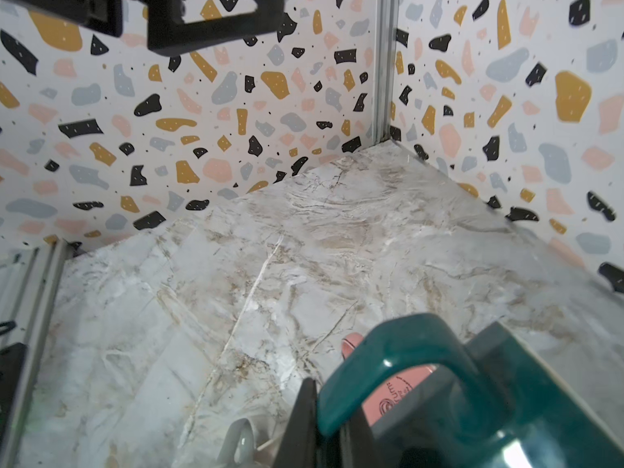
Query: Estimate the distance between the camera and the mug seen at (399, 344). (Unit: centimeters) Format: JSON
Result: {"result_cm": 6.4}
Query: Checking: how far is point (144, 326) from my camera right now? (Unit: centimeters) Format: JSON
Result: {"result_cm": 40.6}
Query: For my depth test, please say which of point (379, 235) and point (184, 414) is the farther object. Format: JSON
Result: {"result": "point (379, 235)"}
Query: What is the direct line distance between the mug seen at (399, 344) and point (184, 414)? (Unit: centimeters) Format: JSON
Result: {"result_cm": 34.7}
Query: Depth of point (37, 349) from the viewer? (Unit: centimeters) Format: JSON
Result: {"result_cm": 40.2}
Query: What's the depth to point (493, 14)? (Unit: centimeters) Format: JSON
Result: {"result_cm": 38.7}
